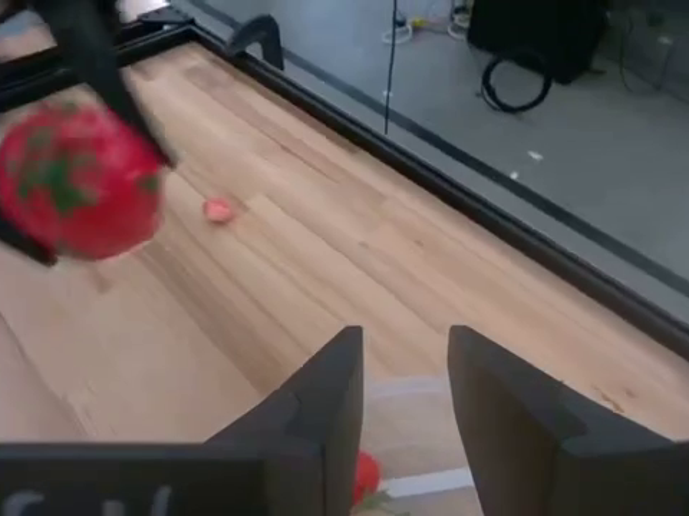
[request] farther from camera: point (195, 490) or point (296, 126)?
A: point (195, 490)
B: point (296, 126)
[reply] B
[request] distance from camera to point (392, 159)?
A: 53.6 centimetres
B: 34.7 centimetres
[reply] A
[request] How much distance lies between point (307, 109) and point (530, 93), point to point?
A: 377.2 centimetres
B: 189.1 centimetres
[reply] B
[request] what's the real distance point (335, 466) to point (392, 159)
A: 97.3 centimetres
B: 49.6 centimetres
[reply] B
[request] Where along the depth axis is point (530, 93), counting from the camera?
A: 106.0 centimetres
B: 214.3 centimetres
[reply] B
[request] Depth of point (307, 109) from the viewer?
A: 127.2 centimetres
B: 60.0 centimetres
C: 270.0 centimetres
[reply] B
